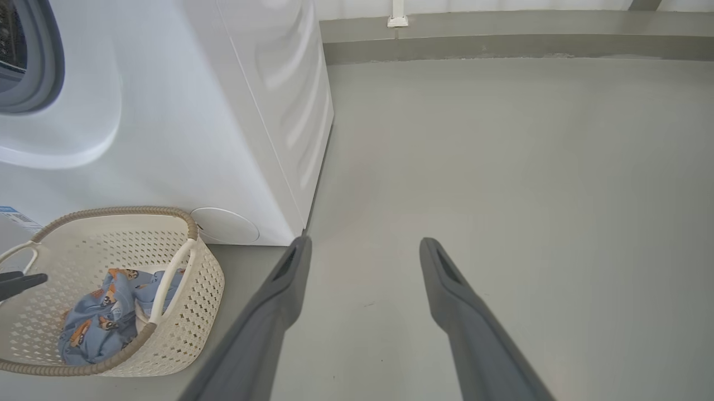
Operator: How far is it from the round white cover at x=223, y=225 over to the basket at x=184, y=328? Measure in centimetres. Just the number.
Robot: 15.0
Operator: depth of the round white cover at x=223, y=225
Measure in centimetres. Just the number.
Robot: 42.2
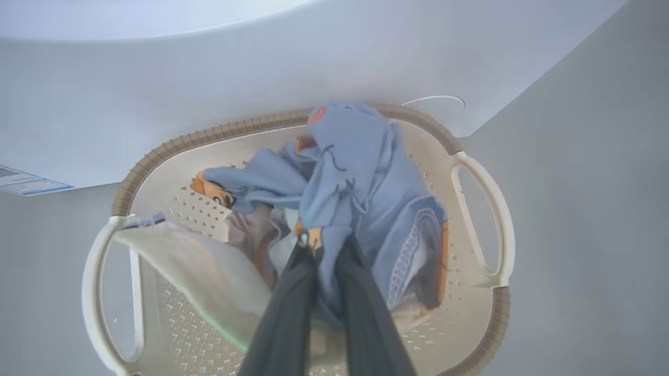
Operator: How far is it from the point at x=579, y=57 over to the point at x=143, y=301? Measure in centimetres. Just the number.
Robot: 67.3
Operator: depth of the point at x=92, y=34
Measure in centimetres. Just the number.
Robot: 12.4
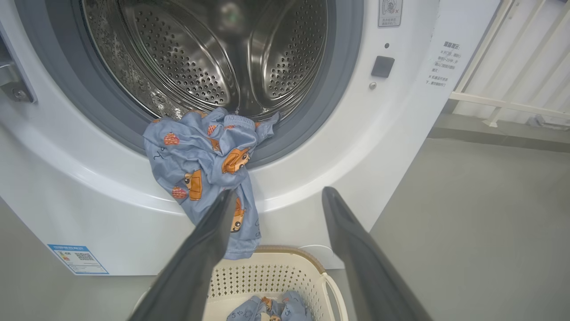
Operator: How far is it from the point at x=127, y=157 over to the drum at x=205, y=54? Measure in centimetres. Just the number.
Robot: 33.3
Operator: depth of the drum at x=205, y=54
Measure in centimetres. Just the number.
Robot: 50.4
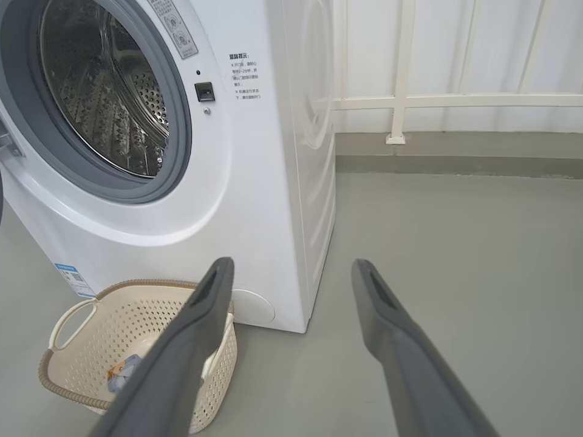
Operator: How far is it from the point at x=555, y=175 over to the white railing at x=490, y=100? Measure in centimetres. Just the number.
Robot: 29.8
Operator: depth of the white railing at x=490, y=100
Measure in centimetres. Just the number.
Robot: 92.3
